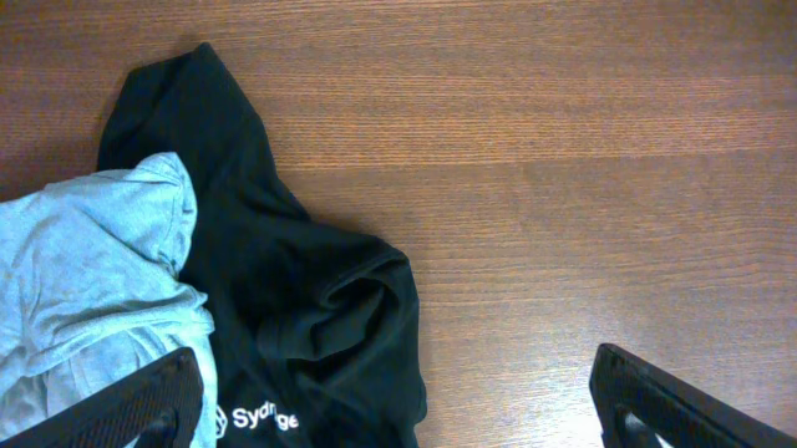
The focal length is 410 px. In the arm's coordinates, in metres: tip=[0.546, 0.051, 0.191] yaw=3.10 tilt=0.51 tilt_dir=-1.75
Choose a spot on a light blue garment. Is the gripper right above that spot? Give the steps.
Light blue garment: pixel (101, 310)
Going straight down, the gripper lands at: (378, 289)
Error right in the picture ≈ -0.163 m
Error up in the picture ≈ -0.013 m
Picture right, in the arm's axes = (cos(yaw), sin(yaw)) = (cos(3.10), sin(3.10)) = (-0.999, 0.042)
Picture up, in the arm's axes = (-sin(yaw), cos(yaw)) = (-0.042, -0.999)
Move = error right · picture right + error up · picture up = -0.163 · (-0.999, 0.042) + (-0.013) · (-0.042, -0.999) = (0.163, 0.006) m
Target = tip + move = (0.546, 0.051) + (0.163, 0.006) = (0.709, 0.057) m
Distance to move = √(0.163² + 0.006²) = 0.163 m
Lined up (within 0.02 m)? 0.163 ≥ 0.02, so no
